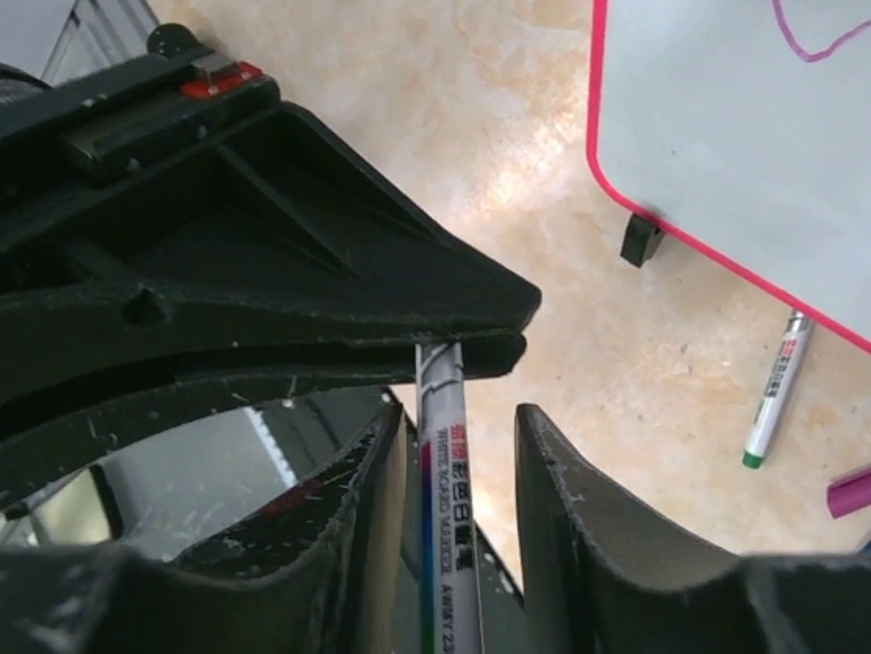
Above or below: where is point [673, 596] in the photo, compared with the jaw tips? In the photo, point [673, 596] is below the jaw tips.
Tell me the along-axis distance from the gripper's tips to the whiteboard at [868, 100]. Close to 0.112 m.
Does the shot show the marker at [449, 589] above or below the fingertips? In the shot, the marker at [449, 589] is below the fingertips.
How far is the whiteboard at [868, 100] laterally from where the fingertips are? For the whiteboard at [868, 100]: 0.128 m right.
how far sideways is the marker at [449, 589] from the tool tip 0.001 m left, roughly.
